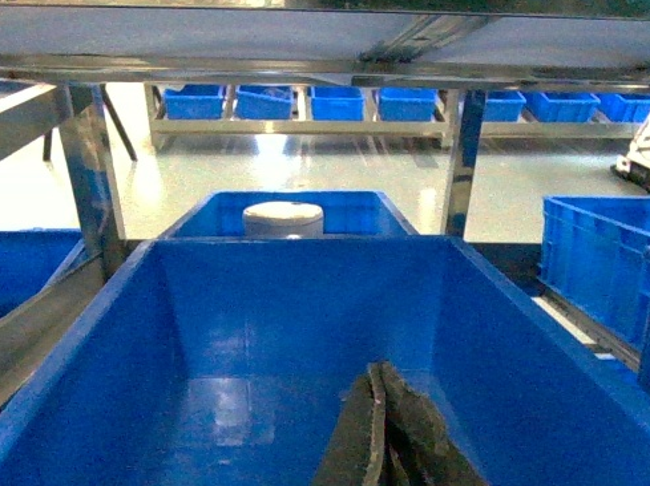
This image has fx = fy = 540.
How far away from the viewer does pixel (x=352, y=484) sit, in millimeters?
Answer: 68 millimeters
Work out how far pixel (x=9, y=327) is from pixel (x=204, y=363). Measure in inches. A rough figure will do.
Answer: 11 inches
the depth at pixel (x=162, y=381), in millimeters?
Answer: 559 millimeters
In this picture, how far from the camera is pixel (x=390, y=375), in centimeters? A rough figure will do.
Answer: 9 centimeters
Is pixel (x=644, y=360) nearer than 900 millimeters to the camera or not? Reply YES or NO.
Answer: YES
